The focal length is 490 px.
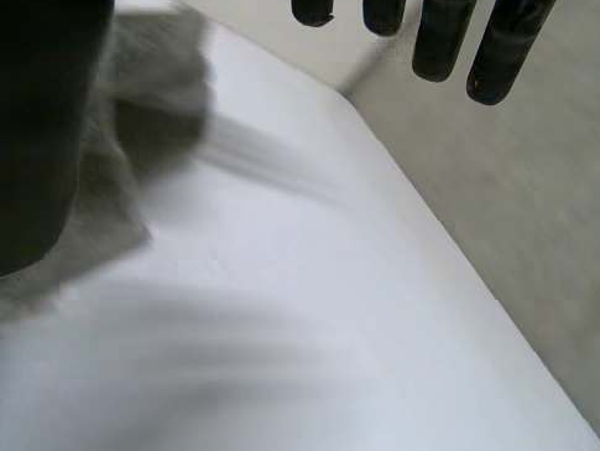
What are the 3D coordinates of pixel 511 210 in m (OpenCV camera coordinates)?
(0.310, -0.023, 0.716)

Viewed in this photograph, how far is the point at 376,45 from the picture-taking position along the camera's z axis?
0.926m

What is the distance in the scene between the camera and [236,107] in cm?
57.3

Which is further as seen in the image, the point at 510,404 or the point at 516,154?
the point at 516,154

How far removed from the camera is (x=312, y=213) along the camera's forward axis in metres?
0.516

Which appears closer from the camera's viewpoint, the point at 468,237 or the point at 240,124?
the point at 240,124

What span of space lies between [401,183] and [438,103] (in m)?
0.163

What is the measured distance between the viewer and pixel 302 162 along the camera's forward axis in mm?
591

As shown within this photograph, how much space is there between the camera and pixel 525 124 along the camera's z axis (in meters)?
0.723

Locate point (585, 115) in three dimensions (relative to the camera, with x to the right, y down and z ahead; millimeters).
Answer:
(395, -152, 666)

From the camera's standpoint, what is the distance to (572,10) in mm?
701

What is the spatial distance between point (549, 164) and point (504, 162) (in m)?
0.066

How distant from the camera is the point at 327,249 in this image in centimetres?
48.3

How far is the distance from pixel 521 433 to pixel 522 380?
9.7 cm

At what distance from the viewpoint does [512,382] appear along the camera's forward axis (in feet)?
1.803

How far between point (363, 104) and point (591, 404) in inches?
24.47

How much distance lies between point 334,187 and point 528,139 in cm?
32.5

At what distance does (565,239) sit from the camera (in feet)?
2.164

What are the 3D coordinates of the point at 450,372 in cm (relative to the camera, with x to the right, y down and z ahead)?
(14.4, 14.0, 47.6)

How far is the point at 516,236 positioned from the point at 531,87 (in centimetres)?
22.7
